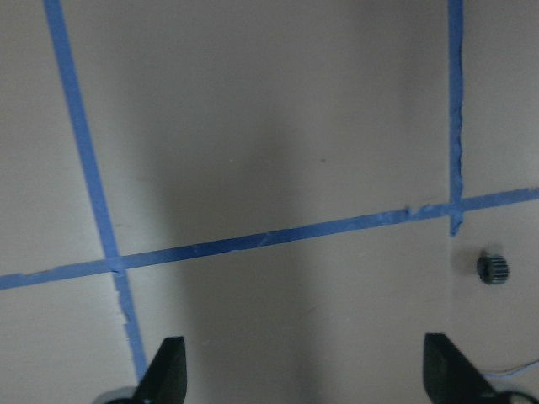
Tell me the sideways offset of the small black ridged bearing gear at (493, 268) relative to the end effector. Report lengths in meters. 0.148 m right
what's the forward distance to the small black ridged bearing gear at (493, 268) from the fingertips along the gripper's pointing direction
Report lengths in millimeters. 122 mm
